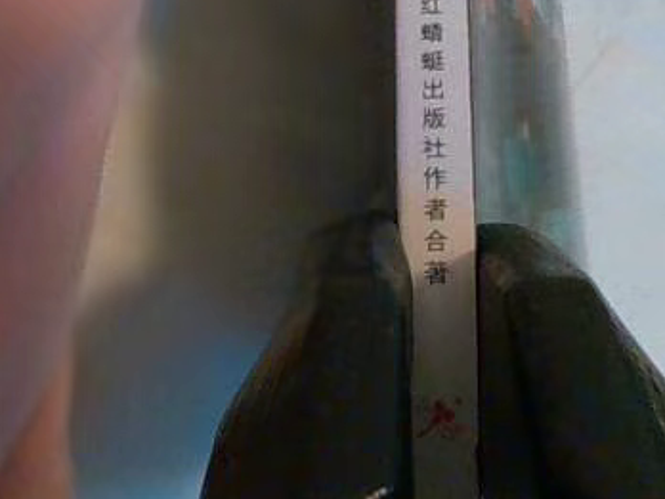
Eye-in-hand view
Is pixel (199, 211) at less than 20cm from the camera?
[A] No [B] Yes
B

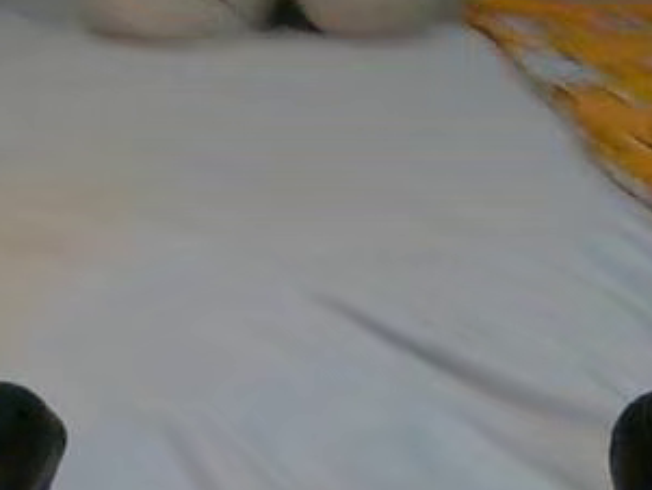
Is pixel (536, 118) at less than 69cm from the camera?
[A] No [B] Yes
A

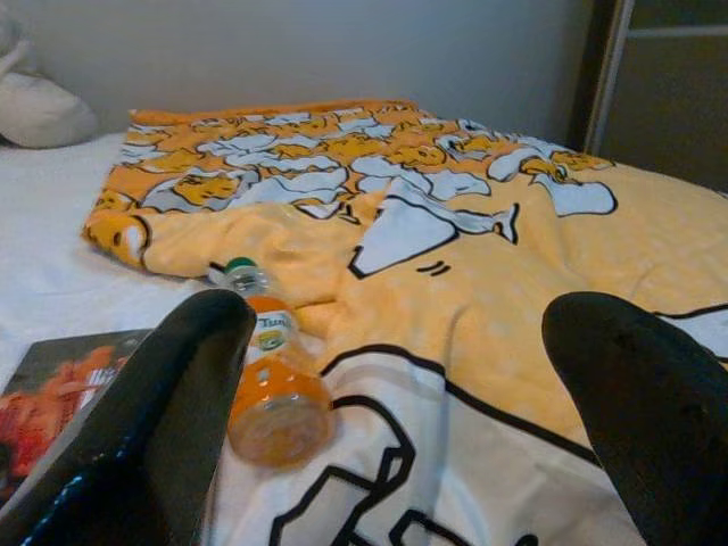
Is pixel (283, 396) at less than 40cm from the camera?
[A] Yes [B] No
A

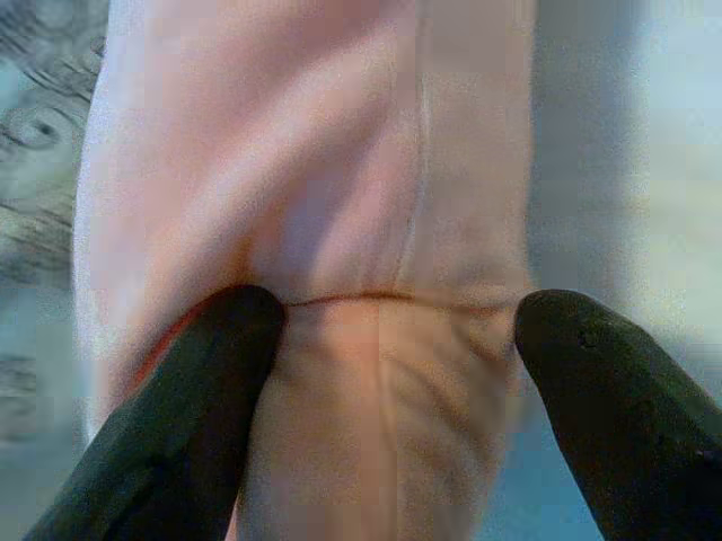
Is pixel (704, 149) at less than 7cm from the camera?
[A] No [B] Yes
A

